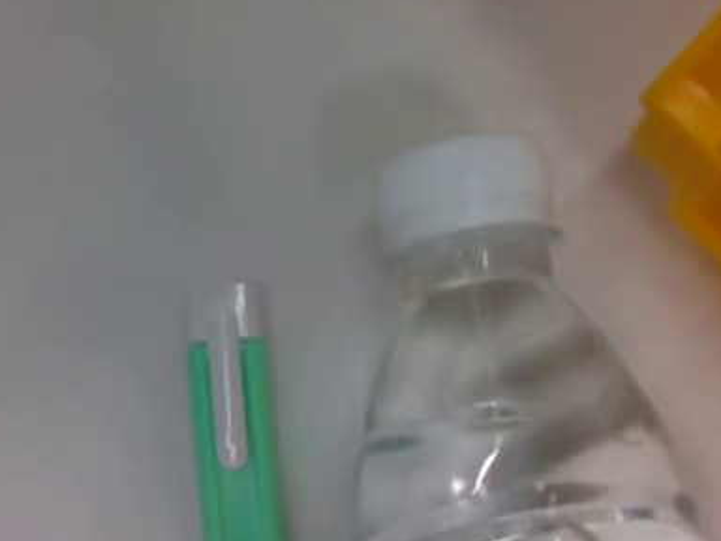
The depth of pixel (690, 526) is 21.0 centimeters.
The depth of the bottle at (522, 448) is 20.4 centimeters.
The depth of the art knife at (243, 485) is 22.0 centimeters.
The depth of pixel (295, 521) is 22.8 centimeters.
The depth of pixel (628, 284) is 23.8 centimeters.
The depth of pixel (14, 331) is 23.4 centimeters.
